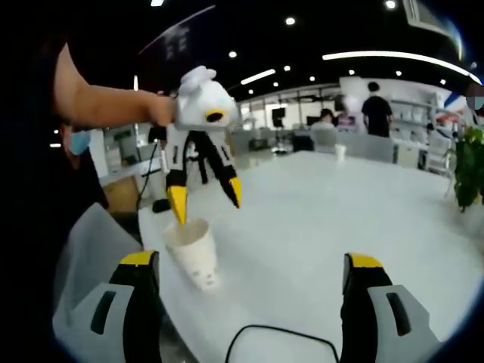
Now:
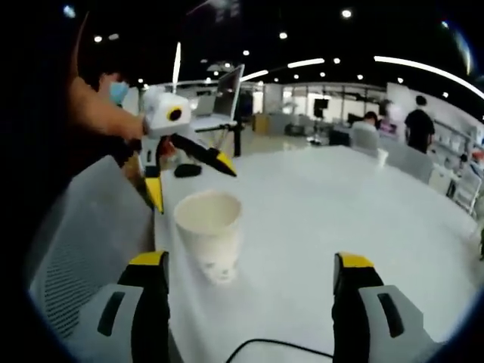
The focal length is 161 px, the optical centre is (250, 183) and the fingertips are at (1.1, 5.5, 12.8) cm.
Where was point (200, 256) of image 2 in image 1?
[187, 267]
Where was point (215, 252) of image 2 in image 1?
[200, 262]
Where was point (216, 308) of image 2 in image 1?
[208, 306]
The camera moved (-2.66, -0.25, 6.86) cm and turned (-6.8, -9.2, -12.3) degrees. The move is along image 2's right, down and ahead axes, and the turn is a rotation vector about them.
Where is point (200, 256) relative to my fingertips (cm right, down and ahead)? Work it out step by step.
Same point in image 1: (187, 267)
Lens distortion: too large to triangulate
Depth ≈ 14.4 cm
Right of the camera ≈ -4.9 cm
Down from the camera ≈ 7.3 cm
Offset = (right, down, depth) − fingertips = (-4.9, 7.3, 14.4) − (1.1, 5.5, 12.8) = (-6.0, 1.8, 1.6) cm
Between the fingers? no
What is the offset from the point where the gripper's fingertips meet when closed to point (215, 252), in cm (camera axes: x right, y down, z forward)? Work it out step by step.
Same point in image 1: (200, 262)
Lens distortion: too large to triangulate
Depth ≈ 14.2 cm
Right of the camera ≈ -3.3 cm
Down from the camera ≈ 6.6 cm
Offset = (right, down, depth) − fingertips = (-3.3, 6.6, 14.2) − (1.1, 5.5, 12.8) = (-4.4, 1.1, 1.4) cm
Between the fingers? maybe
